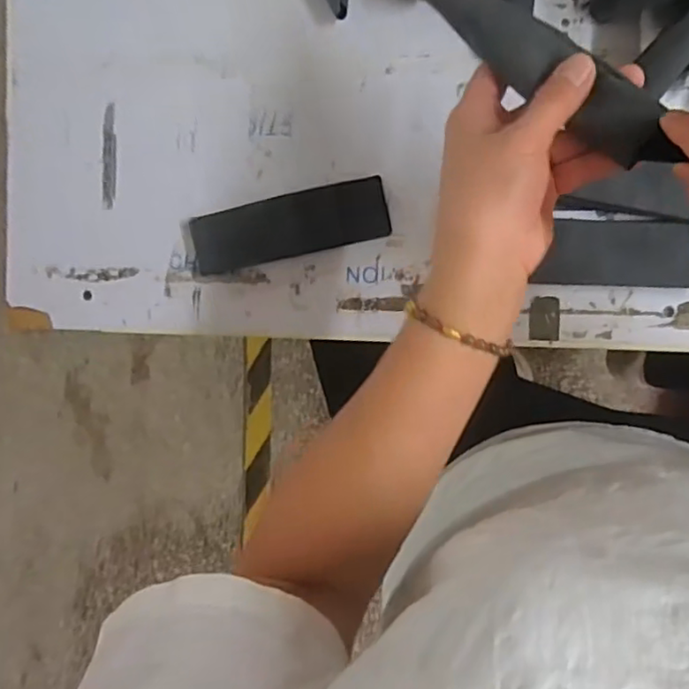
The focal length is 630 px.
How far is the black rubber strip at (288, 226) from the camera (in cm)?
48.2
